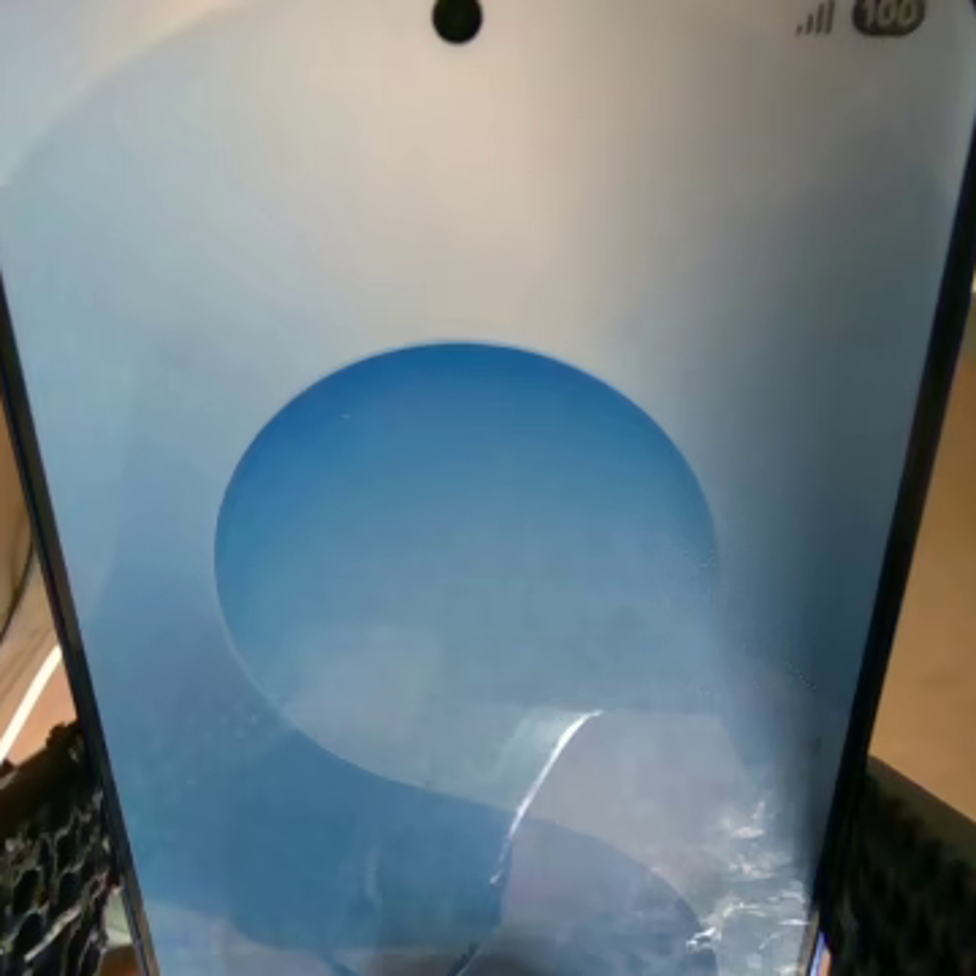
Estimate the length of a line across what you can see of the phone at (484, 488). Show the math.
Physical span ≈ 7.7 cm
Edge pixels: (28, 488), (923, 488)
Span in pixels = 923 - 28 = 895 px
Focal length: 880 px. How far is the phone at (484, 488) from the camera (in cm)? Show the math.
Distance = focal length × physical span / span in pixels = 880 × 7.7 / 895 = 7.6 cm
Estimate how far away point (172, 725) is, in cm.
8.5
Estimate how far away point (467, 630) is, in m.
0.082
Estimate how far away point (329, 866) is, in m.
0.091
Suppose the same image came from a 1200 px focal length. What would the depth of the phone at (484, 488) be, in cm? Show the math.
Distance = focal length × physical span / span in pixels = 1200 × 7.7 / 895 = 10.3 cm
